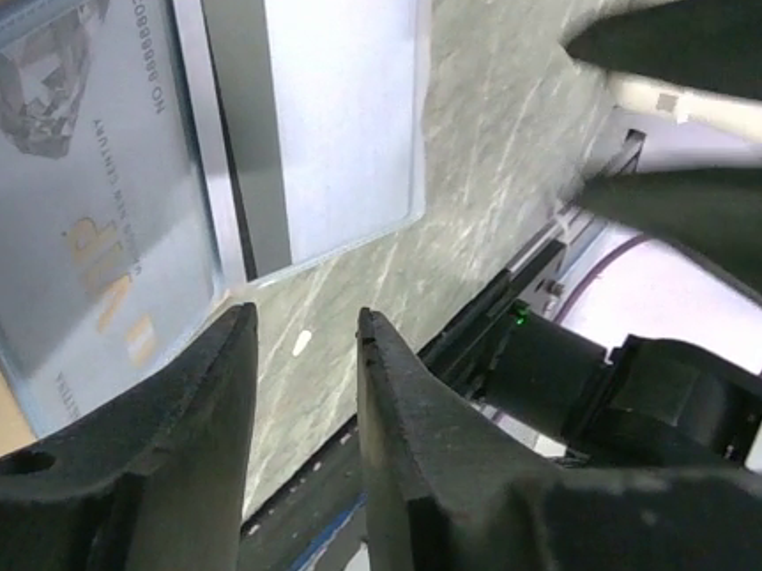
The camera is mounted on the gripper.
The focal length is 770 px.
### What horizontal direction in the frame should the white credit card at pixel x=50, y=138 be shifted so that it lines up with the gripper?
right

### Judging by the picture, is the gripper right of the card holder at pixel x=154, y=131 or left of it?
right

